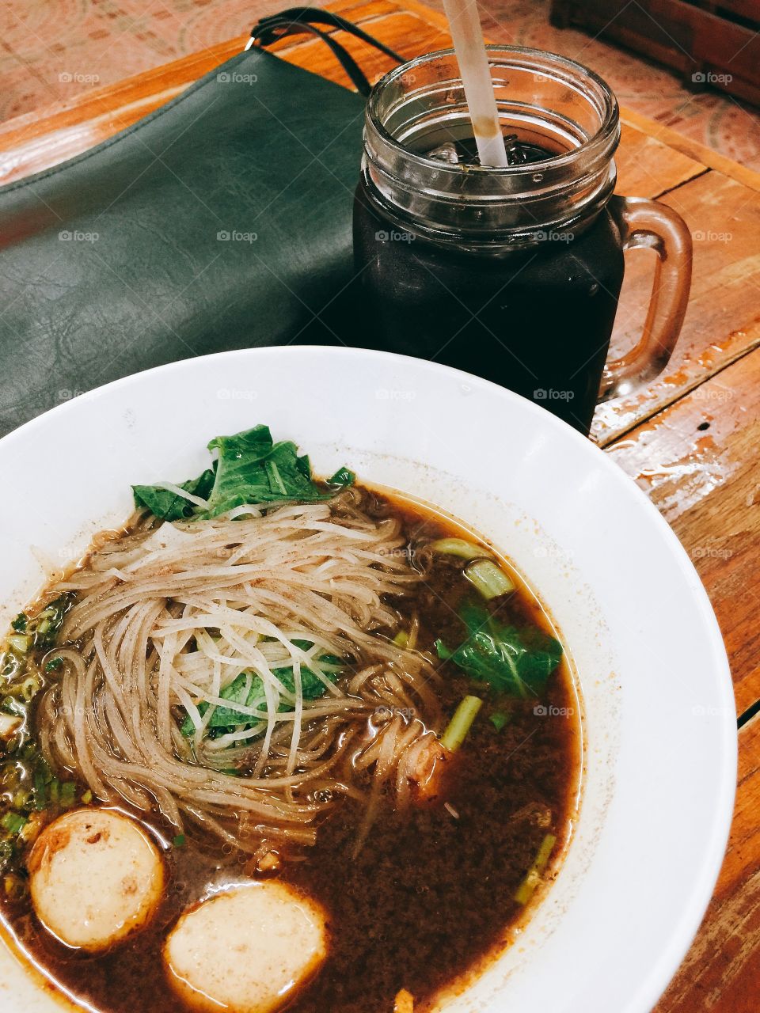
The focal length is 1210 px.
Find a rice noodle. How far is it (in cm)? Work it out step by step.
Pixel: (225, 632)
Edges: (39, 726), (419, 578)
Apparent size = sqrt((419 - 39)^2 + (726 - 578)^2) = 408 px
True size: about 11.5 cm
Distance = focal length * true size / apparent size = 1210 * 11.5 / 408 = 34.1 cm
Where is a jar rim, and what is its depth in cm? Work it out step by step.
Pixel: (507, 171)
Edges: (366, 112), (617, 112)
Apparent size = 617 - 366 = 251 px
True size: about 6.8 cm
Distance = focal length * true size / apparent size = 1210 * 6.8 / 251 = 32.8 cm
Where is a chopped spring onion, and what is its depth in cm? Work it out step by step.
Pixel: (535, 870)
Edges: (519, 903), (552, 834)
Apparent size = sqrt((552 - 519)^2 + (903 - 834)^2) = 76 px
True size: about 1.9 cm
Distance = focal length * true size / apparent size = 1210 * 1.9 / 76 = 30.2 cm
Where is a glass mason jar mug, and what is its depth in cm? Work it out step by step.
Pixel: (509, 234)
Edges: (399, 67), (618, 392)
Apparent size = sqrt((618 - 399)^2 + (392 - 67)^2) = 392 px
True size: about 10.9 cm
Distance = focal length * true size / apparent size = 1210 * 10.9 / 392 = 33.6 cm
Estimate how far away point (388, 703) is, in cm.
33.9
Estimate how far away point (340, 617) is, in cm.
35.2
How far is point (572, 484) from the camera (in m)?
0.334
